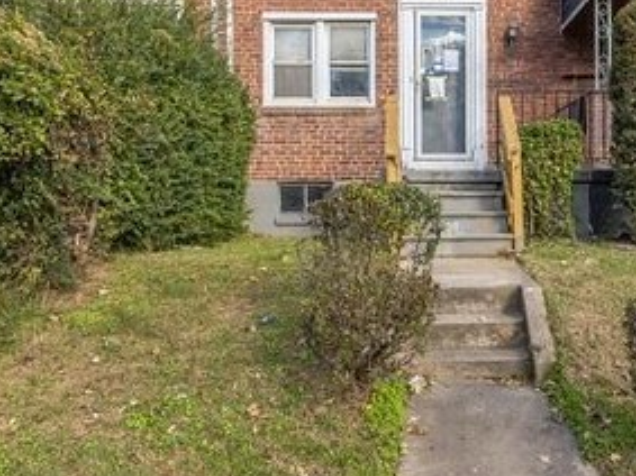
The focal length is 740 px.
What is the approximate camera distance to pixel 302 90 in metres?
11.1

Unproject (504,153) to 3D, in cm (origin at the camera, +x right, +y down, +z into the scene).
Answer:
(210, -95, 813)

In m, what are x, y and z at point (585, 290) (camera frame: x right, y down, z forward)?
(2.17, 0.43, 5.85)

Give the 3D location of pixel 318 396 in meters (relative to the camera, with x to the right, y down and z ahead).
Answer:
(0.02, 0.95, 4.64)

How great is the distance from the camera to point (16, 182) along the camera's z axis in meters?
6.19

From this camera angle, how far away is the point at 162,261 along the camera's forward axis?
7.20 meters

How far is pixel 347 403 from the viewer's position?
4.58 meters

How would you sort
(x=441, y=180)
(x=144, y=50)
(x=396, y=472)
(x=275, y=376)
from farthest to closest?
(x=441, y=180) → (x=144, y=50) → (x=275, y=376) → (x=396, y=472)

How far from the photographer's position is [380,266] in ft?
14.9

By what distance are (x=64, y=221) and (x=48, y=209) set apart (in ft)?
0.50

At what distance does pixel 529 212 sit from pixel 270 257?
113 inches

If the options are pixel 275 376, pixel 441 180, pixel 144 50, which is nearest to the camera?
pixel 275 376

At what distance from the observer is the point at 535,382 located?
198 inches

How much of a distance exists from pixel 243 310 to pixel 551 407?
245 centimetres

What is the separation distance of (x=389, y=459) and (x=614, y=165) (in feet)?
16.3

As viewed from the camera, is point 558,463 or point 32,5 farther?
point 32,5

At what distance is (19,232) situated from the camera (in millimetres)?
6301

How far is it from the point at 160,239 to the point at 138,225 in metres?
0.28

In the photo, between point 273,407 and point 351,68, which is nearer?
point 273,407

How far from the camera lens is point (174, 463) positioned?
419cm

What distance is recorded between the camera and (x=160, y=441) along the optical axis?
436 centimetres

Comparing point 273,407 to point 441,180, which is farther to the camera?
point 441,180

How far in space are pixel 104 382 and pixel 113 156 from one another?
99.3 inches
